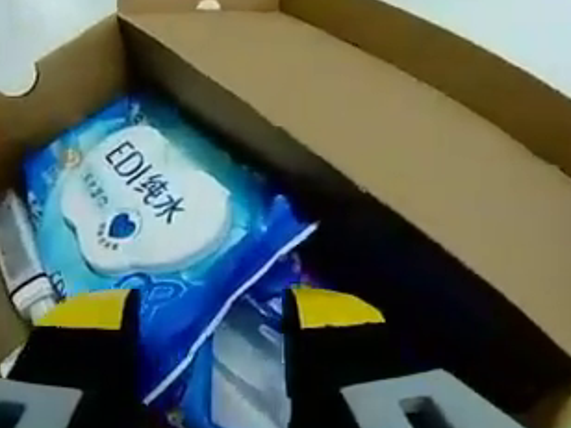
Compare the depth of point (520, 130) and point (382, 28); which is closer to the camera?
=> Point (520, 130).
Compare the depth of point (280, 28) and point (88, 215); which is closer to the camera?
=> Point (88, 215).
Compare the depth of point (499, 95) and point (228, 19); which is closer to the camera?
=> Point (499, 95).
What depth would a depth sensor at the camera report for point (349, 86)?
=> 7.6 inches.
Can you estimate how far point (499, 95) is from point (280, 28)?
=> 6.2 inches.
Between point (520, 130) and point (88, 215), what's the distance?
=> 9.8 inches.
